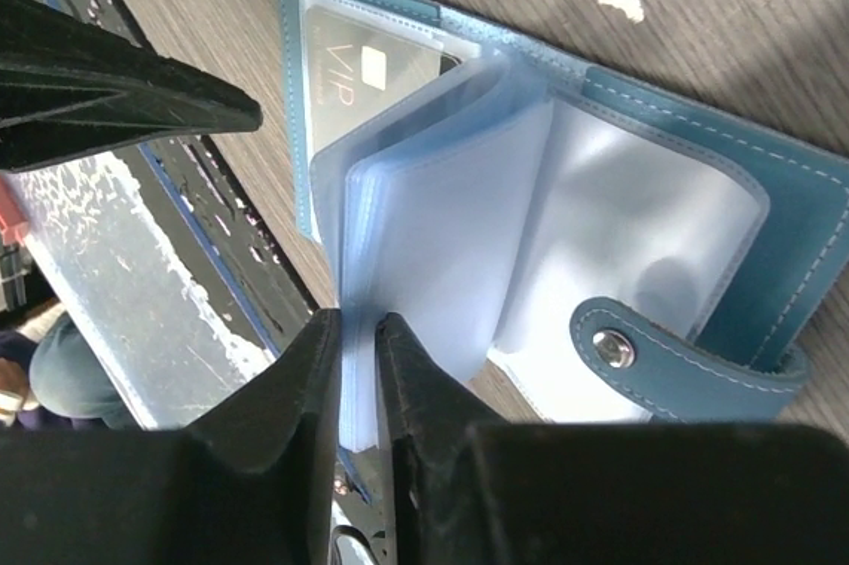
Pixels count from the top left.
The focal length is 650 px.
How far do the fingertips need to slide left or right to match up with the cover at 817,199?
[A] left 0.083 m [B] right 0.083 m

B

